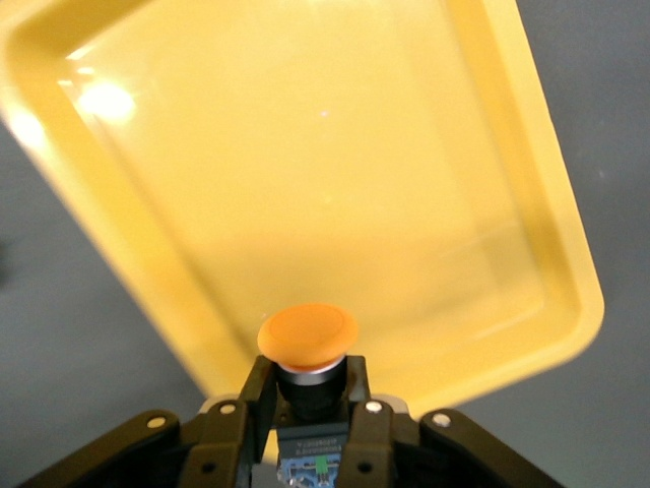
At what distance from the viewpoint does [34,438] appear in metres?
0.325

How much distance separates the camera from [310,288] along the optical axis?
10.89 inches

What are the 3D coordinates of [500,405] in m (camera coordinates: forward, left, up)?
(0.315, -0.139, -0.129)

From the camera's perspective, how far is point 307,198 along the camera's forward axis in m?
0.256

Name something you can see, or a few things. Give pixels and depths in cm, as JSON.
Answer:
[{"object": "orange-yellow-capped button", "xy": [307, 339], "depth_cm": 15.0}]

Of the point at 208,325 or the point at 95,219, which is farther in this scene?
the point at 208,325

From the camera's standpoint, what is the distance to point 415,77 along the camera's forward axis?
234 mm

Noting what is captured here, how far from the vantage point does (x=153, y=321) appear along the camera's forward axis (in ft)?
0.950

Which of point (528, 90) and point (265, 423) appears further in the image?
point (528, 90)

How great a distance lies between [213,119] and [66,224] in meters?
0.128

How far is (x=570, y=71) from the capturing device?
235mm

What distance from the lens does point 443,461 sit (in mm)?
102

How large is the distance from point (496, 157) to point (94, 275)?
0.285 meters

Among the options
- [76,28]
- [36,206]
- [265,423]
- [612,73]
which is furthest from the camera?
[36,206]

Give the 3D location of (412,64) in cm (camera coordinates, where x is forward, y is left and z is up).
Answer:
(23.1, -5.0, 10.7)

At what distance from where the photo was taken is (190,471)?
8.6cm

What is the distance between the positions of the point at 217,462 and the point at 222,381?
7.51 inches

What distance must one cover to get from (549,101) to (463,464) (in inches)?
9.01
